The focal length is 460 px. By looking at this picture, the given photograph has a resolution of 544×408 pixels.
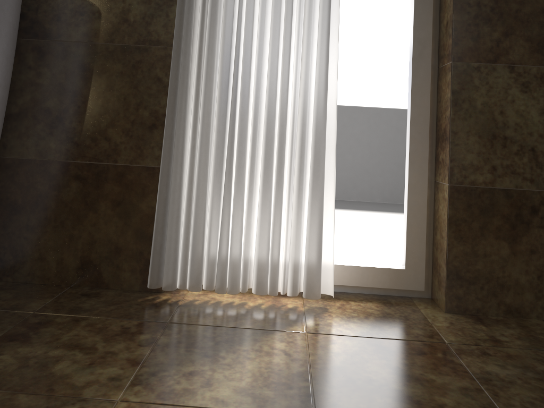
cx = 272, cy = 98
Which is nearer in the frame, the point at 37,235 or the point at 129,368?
the point at 129,368

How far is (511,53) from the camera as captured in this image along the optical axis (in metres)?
1.34

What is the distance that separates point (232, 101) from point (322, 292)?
1.96 feet

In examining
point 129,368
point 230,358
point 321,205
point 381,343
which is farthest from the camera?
point 321,205

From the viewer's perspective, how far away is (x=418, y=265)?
1.40 m

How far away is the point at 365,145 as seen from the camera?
388 cm

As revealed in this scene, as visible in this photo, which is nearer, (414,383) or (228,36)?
(414,383)

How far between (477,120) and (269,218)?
66 cm

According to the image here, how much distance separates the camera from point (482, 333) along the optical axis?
1.16 m

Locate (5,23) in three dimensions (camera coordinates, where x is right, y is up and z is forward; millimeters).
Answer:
(-686, 194, 1182)

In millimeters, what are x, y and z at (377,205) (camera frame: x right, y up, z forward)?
(838, -849, 3629)

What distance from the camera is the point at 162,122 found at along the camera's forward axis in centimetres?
136

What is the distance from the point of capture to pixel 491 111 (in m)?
1.33

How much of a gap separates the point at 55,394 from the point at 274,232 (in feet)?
2.07

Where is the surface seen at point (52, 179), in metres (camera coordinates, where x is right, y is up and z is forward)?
(-0.65, -0.24, 1.35)

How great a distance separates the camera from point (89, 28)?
1387mm

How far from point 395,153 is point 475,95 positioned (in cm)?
262

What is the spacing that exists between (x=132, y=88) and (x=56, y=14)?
33 cm

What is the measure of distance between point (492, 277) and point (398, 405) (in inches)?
24.4

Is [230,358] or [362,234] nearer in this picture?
[230,358]

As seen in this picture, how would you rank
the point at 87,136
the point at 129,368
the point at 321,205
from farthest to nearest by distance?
the point at 87,136 > the point at 321,205 > the point at 129,368

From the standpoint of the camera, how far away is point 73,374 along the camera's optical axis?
85 cm

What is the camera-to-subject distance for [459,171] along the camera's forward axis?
1.32 metres
